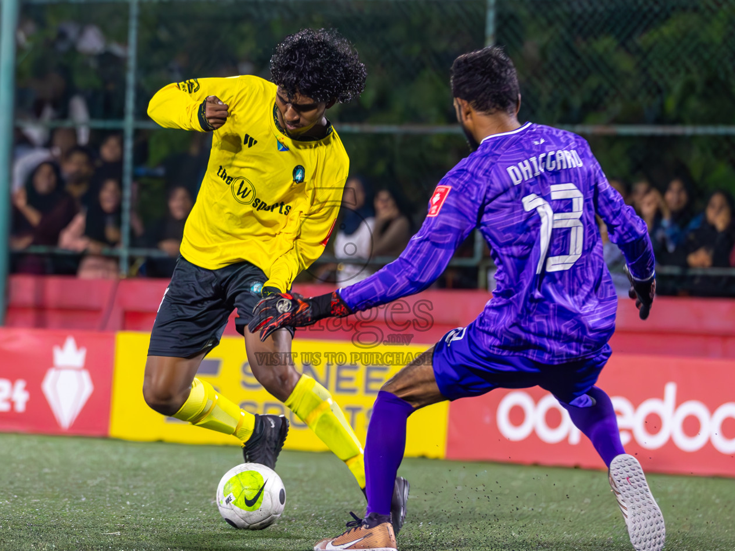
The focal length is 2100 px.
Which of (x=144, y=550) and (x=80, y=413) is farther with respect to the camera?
(x=80, y=413)

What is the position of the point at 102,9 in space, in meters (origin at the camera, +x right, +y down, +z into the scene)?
(-2.58, -2.59, 20.38)

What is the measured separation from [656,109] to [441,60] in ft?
6.43

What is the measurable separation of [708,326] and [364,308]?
9314 mm

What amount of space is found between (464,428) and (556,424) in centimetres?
74

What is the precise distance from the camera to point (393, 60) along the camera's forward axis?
60.3 ft

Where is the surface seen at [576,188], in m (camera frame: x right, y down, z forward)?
(0.77, -0.32, 7.74)

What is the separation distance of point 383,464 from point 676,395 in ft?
21.2

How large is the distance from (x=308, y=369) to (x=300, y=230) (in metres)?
5.65

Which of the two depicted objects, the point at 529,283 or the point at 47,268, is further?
the point at 47,268

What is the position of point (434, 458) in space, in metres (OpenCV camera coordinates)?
(0.48, 1.30, 14.94)

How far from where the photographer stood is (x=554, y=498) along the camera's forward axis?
11.9 meters

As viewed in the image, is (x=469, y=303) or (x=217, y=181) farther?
(x=469, y=303)

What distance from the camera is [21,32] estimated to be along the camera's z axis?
63.5ft

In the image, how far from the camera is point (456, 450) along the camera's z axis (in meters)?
14.9

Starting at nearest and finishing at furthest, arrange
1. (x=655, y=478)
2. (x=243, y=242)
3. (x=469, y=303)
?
(x=243, y=242)
(x=655, y=478)
(x=469, y=303)

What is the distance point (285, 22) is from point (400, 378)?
1079cm

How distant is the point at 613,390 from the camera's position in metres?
14.5

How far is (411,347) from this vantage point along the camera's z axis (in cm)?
1519

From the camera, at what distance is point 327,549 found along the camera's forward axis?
8178 mm

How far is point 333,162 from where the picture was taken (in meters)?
9.66

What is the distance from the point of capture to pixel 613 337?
55.3ft

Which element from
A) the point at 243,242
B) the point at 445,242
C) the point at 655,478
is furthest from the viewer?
the point at 655,478
